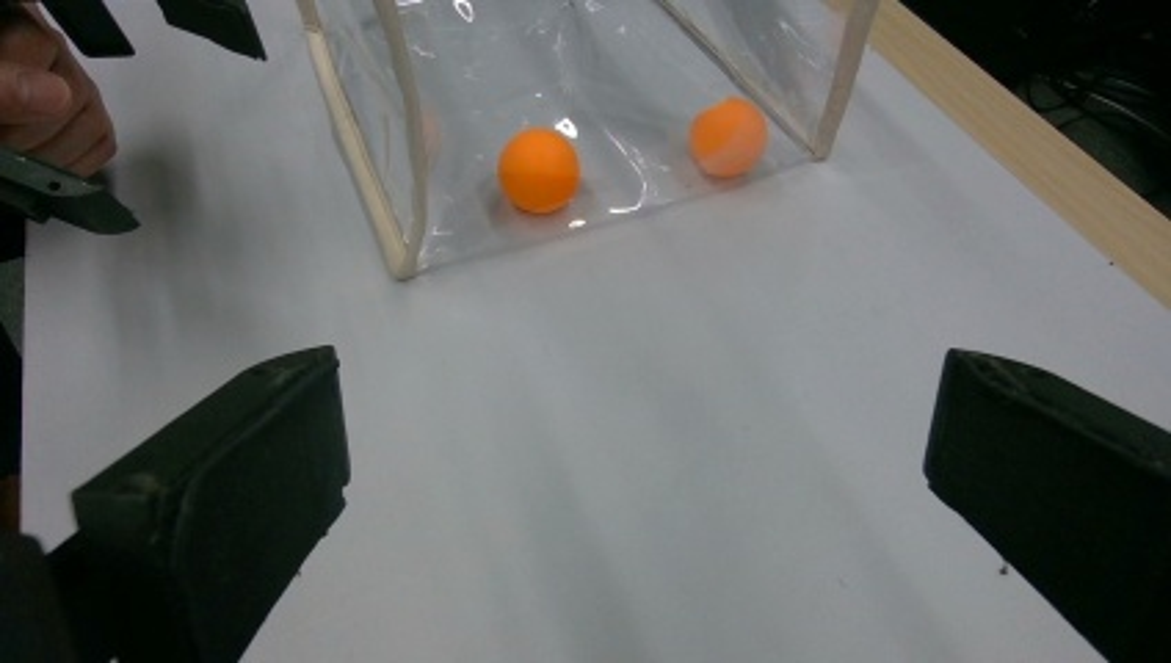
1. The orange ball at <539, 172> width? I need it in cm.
I'd put it at 3.9 cm.
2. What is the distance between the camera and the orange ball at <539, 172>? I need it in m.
Estimated at 0.286 m.
